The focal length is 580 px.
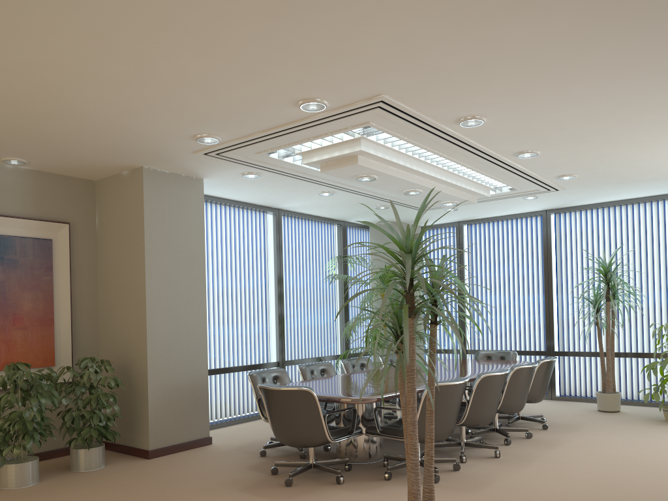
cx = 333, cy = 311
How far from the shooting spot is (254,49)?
3447mm

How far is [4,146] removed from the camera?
17.1 ft

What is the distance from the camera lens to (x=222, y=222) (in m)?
7.78

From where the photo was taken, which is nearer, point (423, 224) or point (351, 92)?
point (351, 92)

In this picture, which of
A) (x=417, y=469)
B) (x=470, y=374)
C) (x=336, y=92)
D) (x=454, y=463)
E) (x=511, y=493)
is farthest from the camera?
(x=470, y=374)

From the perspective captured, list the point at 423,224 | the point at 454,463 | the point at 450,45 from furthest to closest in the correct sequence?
the point at 423,224 → the point at 454,463 → the point at 450,45

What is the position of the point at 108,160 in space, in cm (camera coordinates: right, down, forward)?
(-224, -151, 573)

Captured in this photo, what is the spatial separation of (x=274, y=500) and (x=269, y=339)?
413 centimetres

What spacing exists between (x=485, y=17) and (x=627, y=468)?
13.3 ft

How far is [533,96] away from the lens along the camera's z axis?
4.31 m

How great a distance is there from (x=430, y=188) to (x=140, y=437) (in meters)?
4.19

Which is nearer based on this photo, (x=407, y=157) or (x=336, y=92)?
(x=336, y=92)

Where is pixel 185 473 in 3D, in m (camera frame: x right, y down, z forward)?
(-1.38, 1.51, 5.35)

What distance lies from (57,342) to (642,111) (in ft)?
19.7

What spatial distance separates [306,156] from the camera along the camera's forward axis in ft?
18.5

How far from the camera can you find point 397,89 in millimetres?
4121

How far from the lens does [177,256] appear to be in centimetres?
629

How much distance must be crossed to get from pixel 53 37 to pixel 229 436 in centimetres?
484

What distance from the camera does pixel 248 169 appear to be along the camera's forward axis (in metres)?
6.22

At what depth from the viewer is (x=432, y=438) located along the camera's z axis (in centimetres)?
298

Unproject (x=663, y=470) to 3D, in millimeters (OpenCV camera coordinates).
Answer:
(2894, 1395, 5048)

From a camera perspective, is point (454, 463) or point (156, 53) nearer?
point (156, 53)

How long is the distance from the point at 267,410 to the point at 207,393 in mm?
1740
